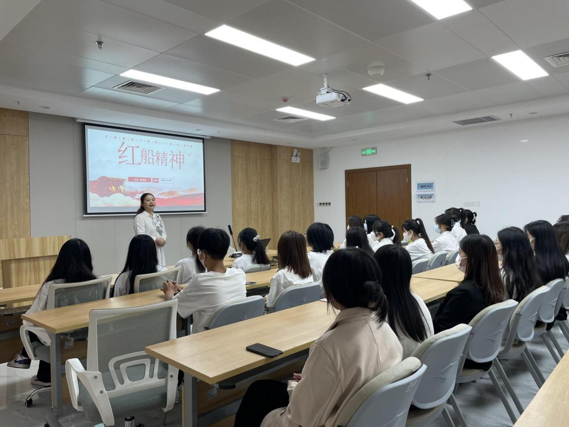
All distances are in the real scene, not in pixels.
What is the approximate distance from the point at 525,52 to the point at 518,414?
12.0 ft

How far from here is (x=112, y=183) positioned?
6707 millimetres

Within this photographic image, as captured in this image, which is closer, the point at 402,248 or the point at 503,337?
the point at 402,248

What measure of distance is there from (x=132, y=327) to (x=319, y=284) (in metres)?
1.54

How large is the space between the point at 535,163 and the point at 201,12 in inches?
246

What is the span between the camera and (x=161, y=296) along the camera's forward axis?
112 inches

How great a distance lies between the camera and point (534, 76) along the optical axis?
509cm

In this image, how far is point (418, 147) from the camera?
27.5 ft

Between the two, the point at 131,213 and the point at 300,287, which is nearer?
the point at 300,287

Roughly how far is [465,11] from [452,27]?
31cm

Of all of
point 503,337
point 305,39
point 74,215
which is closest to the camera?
point 503,337

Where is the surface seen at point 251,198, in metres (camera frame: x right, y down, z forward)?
(-0.73, -0.34, 9.00)

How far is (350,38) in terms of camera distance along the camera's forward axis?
3809 mm

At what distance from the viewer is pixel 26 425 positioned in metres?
2.54

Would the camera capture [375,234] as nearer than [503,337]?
No

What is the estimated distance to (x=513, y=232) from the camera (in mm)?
2814

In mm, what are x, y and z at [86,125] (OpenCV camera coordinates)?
(-3159, -1404, 6422)

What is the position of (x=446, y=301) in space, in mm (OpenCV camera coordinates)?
(948, 511, 2348)

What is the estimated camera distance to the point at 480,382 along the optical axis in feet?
9.97

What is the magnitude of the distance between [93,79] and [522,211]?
23.2 ft

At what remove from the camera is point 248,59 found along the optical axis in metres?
4.29

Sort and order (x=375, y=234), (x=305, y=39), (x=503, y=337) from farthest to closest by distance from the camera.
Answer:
(x=375, y=234), (x=305, y=39), (x=503, y=337)

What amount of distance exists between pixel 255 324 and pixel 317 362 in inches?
36.6
